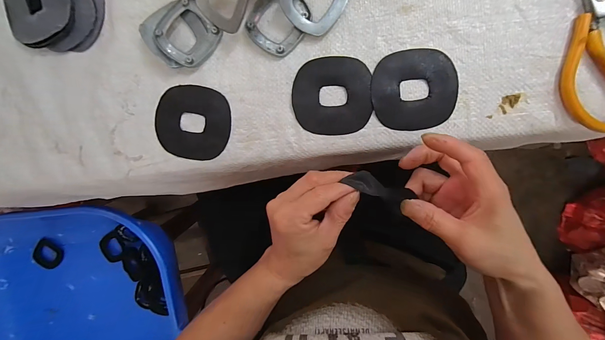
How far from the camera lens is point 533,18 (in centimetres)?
25.3

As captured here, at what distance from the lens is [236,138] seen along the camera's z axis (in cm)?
29.0

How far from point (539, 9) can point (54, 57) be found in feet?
1.634

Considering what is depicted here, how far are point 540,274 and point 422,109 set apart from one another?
0.552 ft

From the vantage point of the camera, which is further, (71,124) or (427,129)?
(71,124)

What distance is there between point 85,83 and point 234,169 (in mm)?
190

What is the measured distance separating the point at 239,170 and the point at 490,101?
265 millimetres

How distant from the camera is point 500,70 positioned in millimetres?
261

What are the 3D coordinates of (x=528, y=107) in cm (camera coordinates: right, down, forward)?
(21.7, -6.0, 26.2)

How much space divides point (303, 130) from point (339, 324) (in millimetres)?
196

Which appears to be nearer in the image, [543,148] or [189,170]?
[189,170]

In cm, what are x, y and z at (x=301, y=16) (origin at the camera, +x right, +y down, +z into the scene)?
(-0.1, -15.0, 26.6)

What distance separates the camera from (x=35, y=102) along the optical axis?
312 mm

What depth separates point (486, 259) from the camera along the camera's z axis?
211mm

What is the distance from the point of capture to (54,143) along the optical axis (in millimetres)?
309

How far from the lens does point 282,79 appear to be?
11.04 inches

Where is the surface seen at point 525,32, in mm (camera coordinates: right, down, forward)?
(209, -129, 255)

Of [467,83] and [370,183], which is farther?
[467,83]

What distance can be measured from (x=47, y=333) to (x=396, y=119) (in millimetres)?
899

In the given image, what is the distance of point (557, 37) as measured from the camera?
0.831 feet

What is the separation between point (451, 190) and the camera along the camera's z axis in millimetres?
252

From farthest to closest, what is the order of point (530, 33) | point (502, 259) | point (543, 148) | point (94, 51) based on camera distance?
1. point (543, 148)
2. point (94, 51)
3. point (530, 33)
4. point (502, 259)

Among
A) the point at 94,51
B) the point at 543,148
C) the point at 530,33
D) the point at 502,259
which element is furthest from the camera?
the point at 543,148
